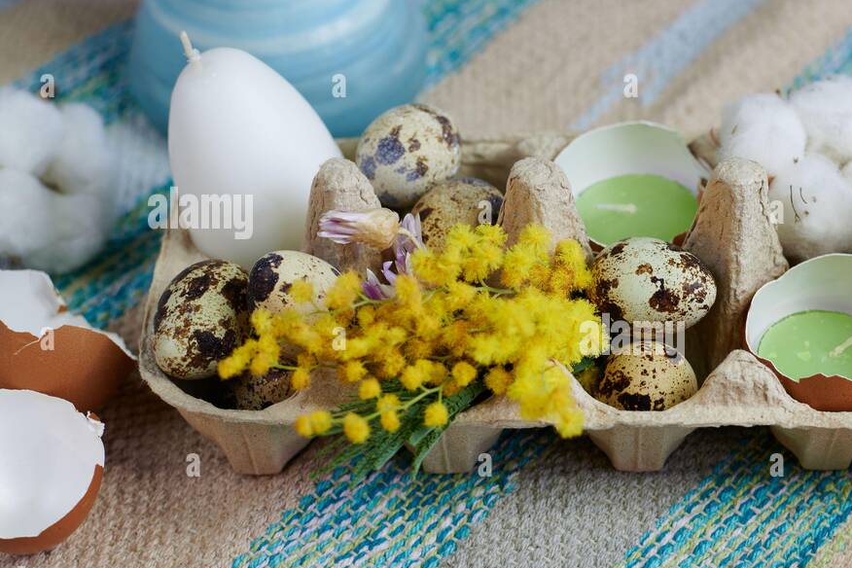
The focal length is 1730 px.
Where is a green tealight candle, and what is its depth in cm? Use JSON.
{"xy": [829, 346], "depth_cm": 44.9}
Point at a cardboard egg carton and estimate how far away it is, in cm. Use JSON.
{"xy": [709, 339], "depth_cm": 46.3}
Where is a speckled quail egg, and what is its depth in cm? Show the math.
Location: (652, 283)
Opposite edges: (593, 272), (715, 293)
Apparent size = √((715 - 593)² + (293 - 272)²) = 124 px
Actual size ≈ 3.1 cm
Distance from the camera = focal length · actual size / apparent size = 1730 · 3.1 / 124 = 43.2 cm
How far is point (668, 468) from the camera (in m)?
0.47
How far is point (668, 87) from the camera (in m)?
0.58
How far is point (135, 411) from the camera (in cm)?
47.6
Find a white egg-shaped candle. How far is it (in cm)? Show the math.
Location: (240, 154)
Opposite edges: (226, 48), (253, 263)
Apparent size = √((253 - 226)² + (263 - 48)²) = 217 px
Actual size ≈ 5.6 cm
Distance from the camera = focal length · actual size / apparent size = 1730 · 5.6 / 217 = 44.6 cm
